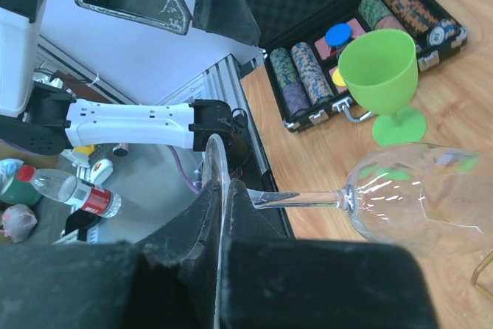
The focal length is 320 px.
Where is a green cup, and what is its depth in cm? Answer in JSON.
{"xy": [378, 68], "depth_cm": 40.5}
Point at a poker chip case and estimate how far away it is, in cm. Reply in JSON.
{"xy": [334, 104], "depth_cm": 52.0}
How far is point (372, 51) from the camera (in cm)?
39.0
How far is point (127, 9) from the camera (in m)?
0.215
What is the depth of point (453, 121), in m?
0.439
